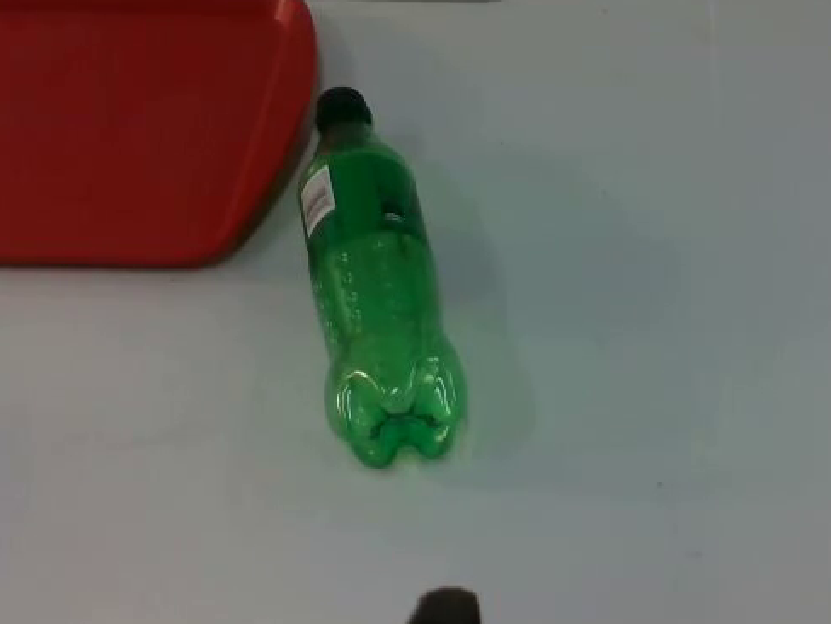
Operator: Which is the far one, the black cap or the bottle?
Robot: black cap
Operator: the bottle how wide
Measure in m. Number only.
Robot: 0.059
